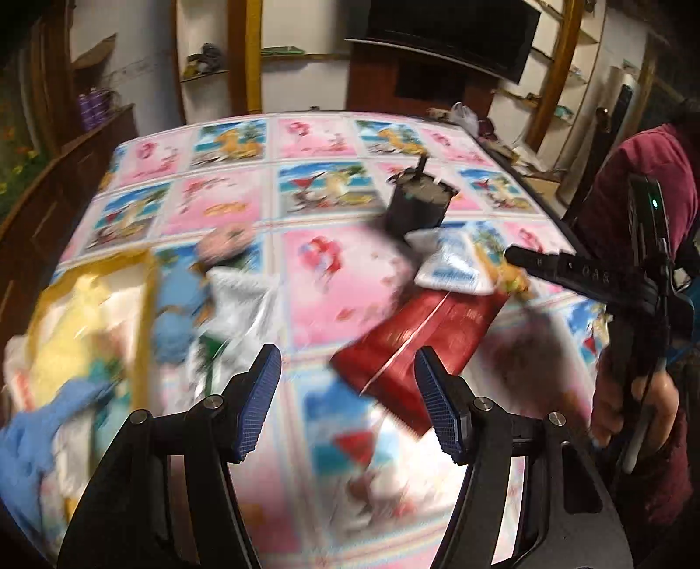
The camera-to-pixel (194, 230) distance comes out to 10.2 in.
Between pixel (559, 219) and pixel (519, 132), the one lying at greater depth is pixel (519, 132).
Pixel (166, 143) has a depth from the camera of 13.9 in.
